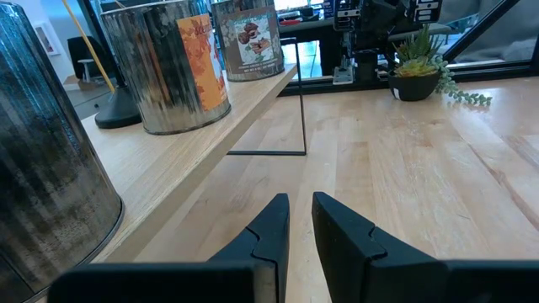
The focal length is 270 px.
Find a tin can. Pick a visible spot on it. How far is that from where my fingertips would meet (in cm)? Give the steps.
Where the fingertips would meet: at (296, 201), depth ≈ 11.0 cm
Tin can: at (160, 32), depth ≈ 17.2 cm
Forward = object depth - fingertip depth = 17.2 - 11.0 = 6.2 cm
Right of the fingertips ≈ -8.1 cm
Down from the fingertips ≈ -9.7 cm
Total distance = √(forward² + right² + down²) = √(6.2² + (-8.1)² + (-9.7)²) = 14.1 cm
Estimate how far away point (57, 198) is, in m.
0.09
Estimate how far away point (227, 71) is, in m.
0.33
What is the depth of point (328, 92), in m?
0.71
